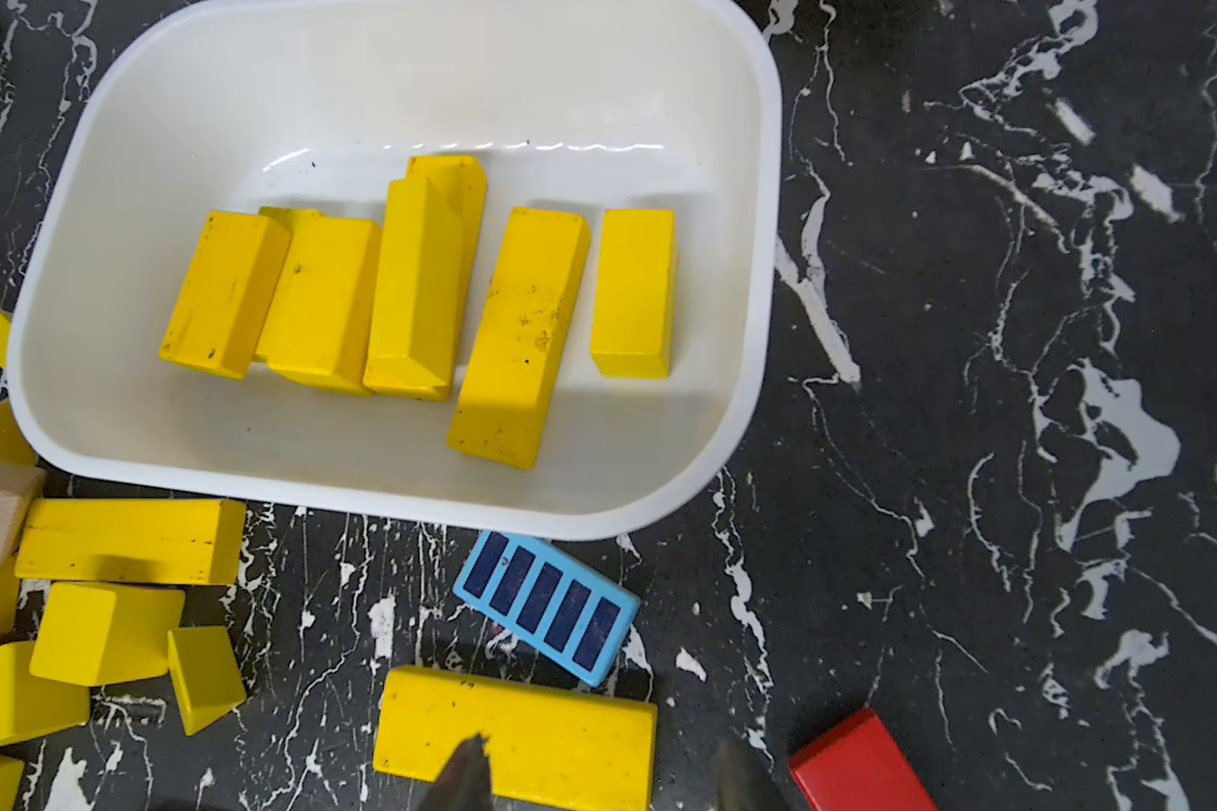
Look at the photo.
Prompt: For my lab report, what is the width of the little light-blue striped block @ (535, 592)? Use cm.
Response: around 2.9 centimeters

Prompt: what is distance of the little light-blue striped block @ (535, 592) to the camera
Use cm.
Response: around 20.6 centimeters

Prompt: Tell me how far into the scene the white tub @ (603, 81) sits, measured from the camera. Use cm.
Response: around 22.5 centimeters

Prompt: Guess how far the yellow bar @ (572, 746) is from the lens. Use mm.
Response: around 192 millimeters

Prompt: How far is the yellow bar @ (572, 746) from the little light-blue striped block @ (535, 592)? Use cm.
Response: around 4.5 centimeters

